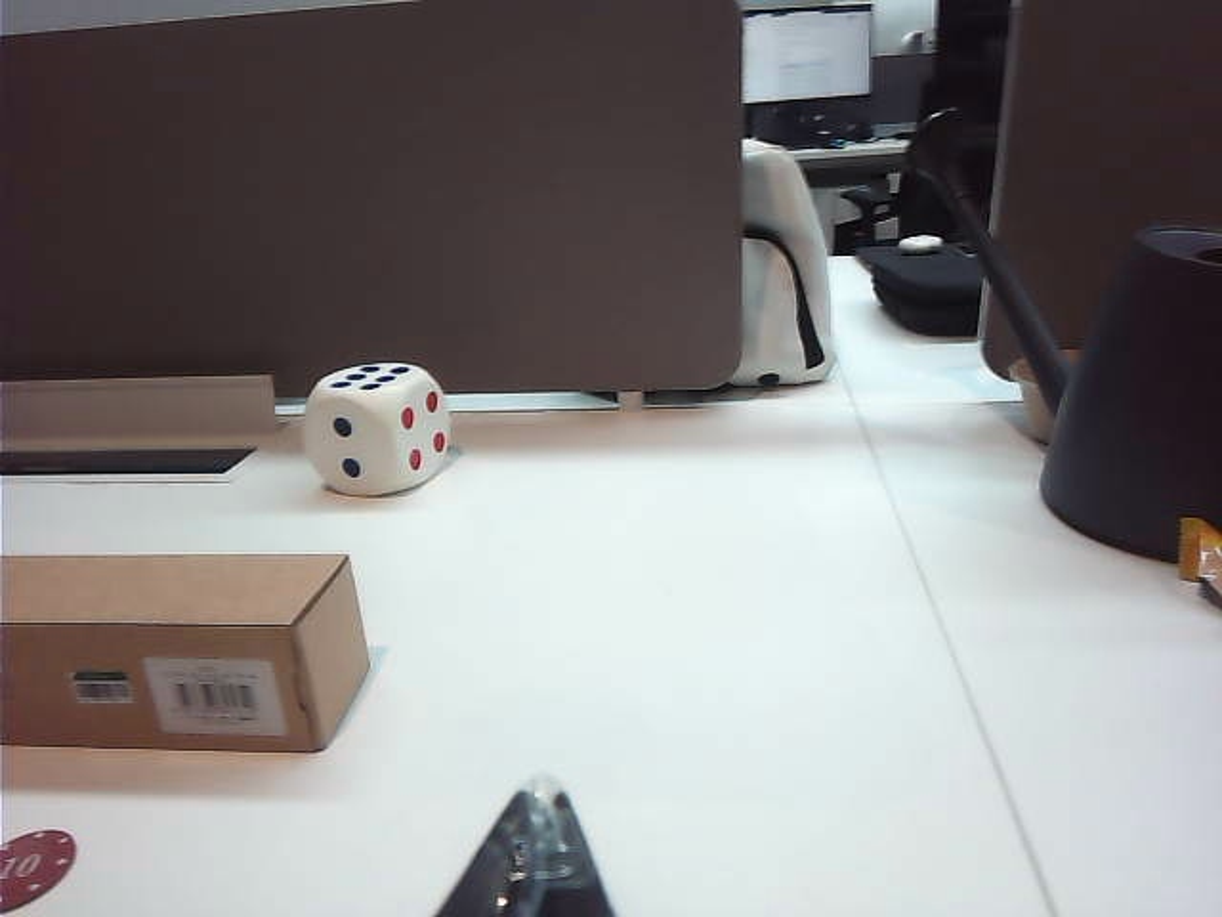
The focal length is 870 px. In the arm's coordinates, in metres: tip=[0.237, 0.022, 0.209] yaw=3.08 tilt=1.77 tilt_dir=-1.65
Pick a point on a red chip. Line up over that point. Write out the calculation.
Red chip: pixel (33, 870)
Going straight down, the gripper lands: below the image
Offset right in the image ~ -0.234 m
Offset up in the image ~ 0.179 m
Image right, in the arm's axes = (cos(yaw), sin(yaw)) = (cos(3.08), sin(3.08)) = (-0.998, 0.062)
Image up, in the arm's axes = (-sin(yaw), cos(yaw)) = (-0.062, -0.998)
Move = offset right * image right + offset up * image up = -0.234 * (-0.998, 0.062) + 0.179 * (-0.062, -0.998) = (0.222, -0.193) m
Target = tip + move = (0.237, 0.022) + (0.222, -0.193) = (0.459, -0.171) m
Length of the move = sqrt(0.222**2 + (-0.193)**2) = 0.294 m
Lined up to begin with (within 0.02 m)? 0.294 >= 0.02, so no
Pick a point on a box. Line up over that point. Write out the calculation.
Box: pixel (178, 652)
Going straight down, the gripper lands: below the image
Offset right in the image ~ -0.198 m
Offset up in the image ~ 0.247 m
Image right, in the arm's axes = (cos(yaw), sin(yaw)) = (cos(3.08), sin(3.08)) = (-0.998, 0.062)
Image up, in the arm's axes = (-sin(yaw), cos(yaw)) = (-0.062, -0.998)
Move = offset right * image right + offset up * image up = -0.198 * (-0.998, 0.062) + 0.247 * (-0.062, -0.998) = (0.182, -0.259) m
Target = tip + move = (0.237, 0.022) + (0.182, -0.259) = (0.419, -0.237) m
Length of the move = sqrt(0.182**2 + (-0.259)**2) = 0.317 m
Lined up to begin with (within 0.02 m)? 0.317 >= 0.02, so no
